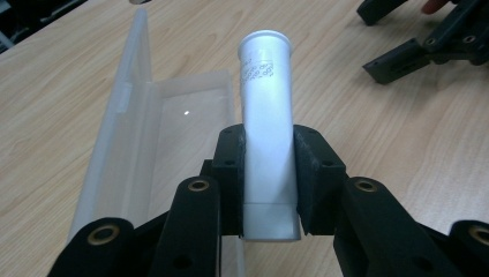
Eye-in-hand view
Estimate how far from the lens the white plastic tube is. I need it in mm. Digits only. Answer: 87
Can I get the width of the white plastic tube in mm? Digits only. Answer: 18
